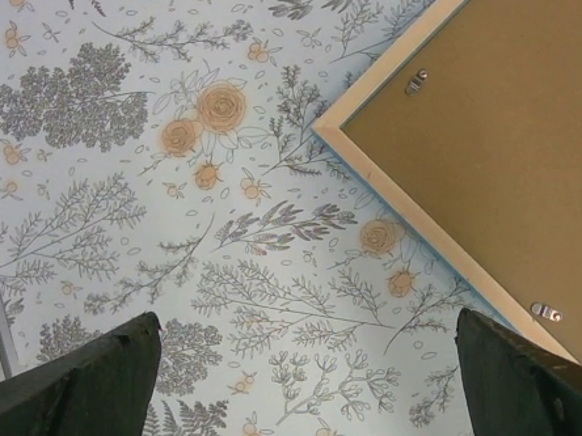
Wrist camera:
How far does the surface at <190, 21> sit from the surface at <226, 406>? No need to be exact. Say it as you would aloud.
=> thirty-one centimetres
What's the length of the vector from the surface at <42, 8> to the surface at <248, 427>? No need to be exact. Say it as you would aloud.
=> thirty-eight centimetres
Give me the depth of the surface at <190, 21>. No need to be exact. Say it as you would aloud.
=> forty-three centimetres
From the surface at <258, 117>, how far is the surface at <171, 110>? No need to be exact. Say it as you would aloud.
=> seven centimetres
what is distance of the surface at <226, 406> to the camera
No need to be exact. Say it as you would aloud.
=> thirty-nine centimetres
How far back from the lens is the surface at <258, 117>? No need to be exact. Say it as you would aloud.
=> forty-one centimetres
